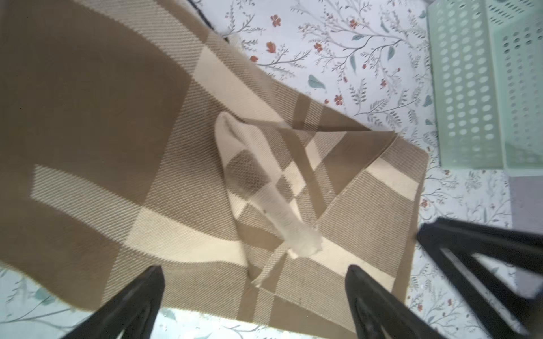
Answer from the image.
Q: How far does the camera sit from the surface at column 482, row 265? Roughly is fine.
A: About 12 centimetres.
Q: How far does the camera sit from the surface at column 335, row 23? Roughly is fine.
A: About 29 centimetres.
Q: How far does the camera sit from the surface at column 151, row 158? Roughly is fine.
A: About 16 centimetres.
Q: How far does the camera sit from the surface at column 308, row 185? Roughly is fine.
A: About 24 centimetres.
